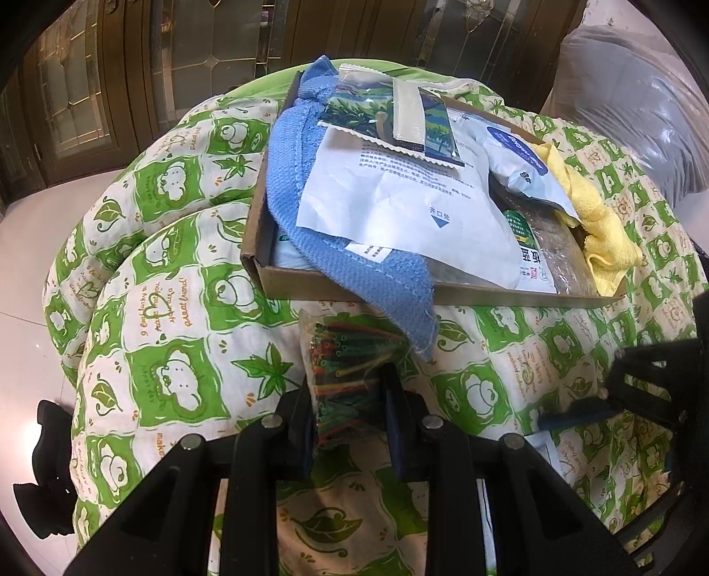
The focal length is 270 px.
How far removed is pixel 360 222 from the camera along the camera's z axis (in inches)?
4.02

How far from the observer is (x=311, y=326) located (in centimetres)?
10.6

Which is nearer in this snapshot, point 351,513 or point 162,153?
point 351,513

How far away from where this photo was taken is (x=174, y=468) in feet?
0.17

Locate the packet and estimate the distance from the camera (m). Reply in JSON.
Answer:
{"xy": [542, 443], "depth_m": 0.115}

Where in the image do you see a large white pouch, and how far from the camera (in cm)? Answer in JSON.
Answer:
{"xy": [399, 196], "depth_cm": 10.6}

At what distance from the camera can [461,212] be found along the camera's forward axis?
11.4 cm

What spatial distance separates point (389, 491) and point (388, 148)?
0.469ft

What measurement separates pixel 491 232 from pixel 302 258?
91mm

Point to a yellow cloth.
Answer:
(594, 213)

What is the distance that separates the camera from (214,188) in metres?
0.14

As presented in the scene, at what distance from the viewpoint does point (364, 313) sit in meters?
0.13

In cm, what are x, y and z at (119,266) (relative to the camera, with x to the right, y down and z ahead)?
(-15.3, -2.2, 13.1)

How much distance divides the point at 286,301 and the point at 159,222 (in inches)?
3.82

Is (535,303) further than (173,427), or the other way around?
(535,303)

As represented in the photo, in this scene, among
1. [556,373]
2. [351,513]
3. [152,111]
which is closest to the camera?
[351,513]

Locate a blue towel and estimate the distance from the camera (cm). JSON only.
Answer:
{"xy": [377, 283], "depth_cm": 9.1}

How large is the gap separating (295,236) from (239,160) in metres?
0.10

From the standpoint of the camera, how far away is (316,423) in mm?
91

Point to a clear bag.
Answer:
(343, 381)

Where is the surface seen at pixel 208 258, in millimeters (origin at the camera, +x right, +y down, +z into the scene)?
(-73, -21, 126)

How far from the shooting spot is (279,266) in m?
0.10

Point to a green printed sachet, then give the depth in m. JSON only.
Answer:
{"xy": [390, 118], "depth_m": 0.107}
